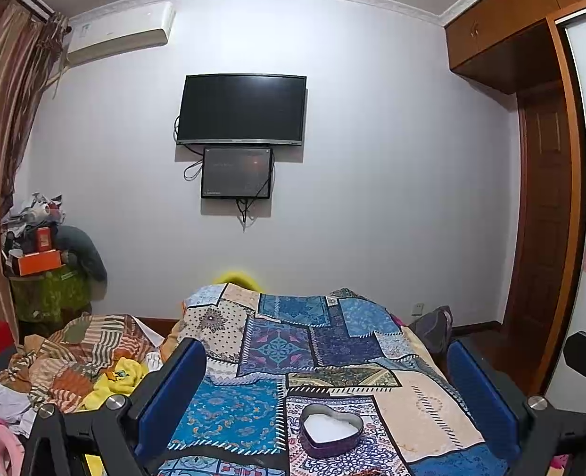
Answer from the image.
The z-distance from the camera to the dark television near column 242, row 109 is 60.8 inches.
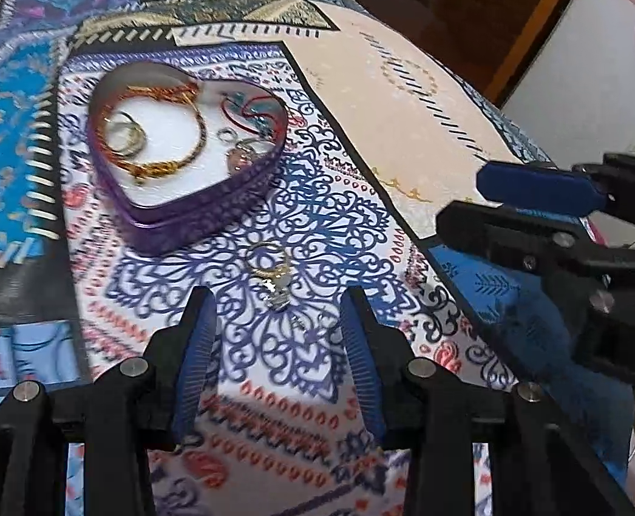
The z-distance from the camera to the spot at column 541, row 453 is 2.1 inches.
